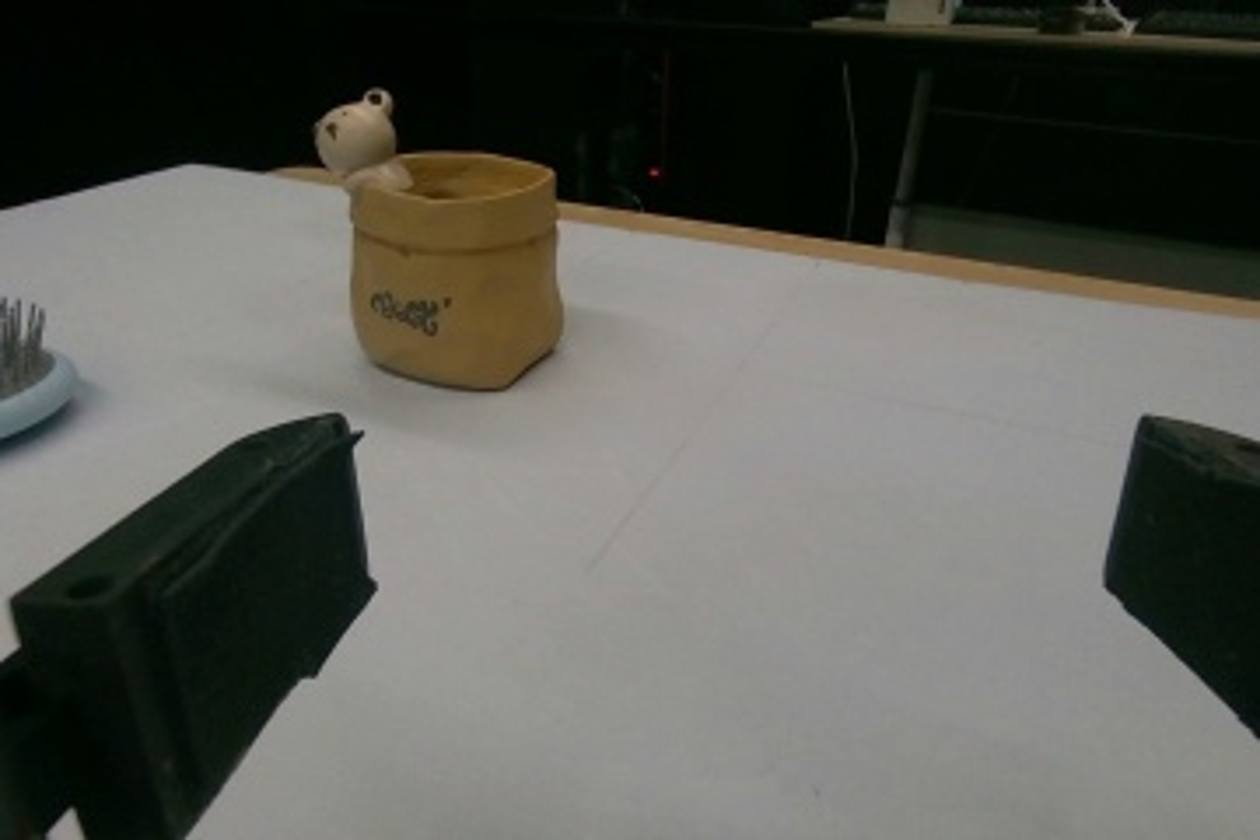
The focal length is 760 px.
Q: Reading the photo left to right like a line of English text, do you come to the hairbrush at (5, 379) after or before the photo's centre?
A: Before
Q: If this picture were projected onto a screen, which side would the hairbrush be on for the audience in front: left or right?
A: Left
